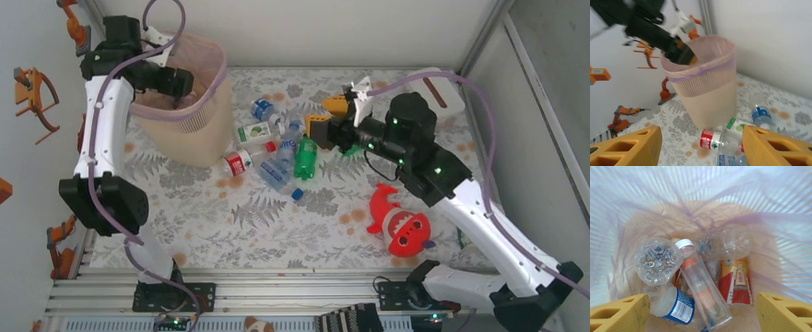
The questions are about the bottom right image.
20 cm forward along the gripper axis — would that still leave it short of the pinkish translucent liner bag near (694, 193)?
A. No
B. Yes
A
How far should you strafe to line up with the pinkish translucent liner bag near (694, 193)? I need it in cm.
1.1 cm left
